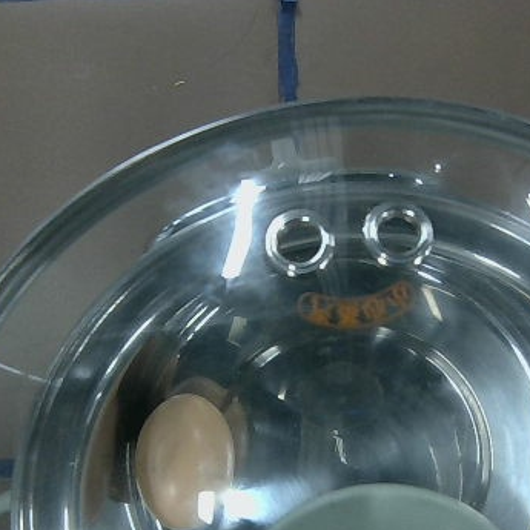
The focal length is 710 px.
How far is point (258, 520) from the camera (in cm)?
26.4
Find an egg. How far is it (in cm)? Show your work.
Position in the image: (185, 449)
Edges: (135, 461), (234, 461)
Size in pixels = 234 - 135 = 99 px
Physical size ~ 3.5 cm
Depth = focal length * physical size / size in pixels = 710 * 3.5 / 99 = 25.1 cm
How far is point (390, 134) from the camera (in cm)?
19.4
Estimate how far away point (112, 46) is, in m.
0.347
